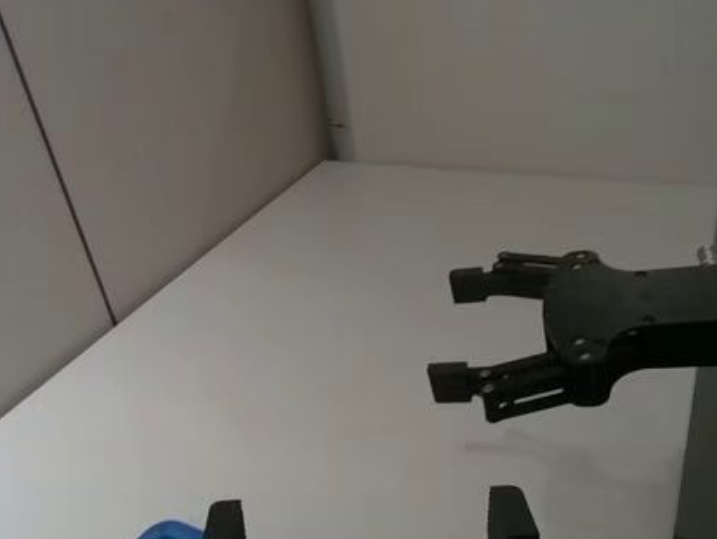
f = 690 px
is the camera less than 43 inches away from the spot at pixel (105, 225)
yes
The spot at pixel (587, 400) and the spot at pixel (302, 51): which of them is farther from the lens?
spot at pixel (302, 51)
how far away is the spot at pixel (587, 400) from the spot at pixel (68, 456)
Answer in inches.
15.0
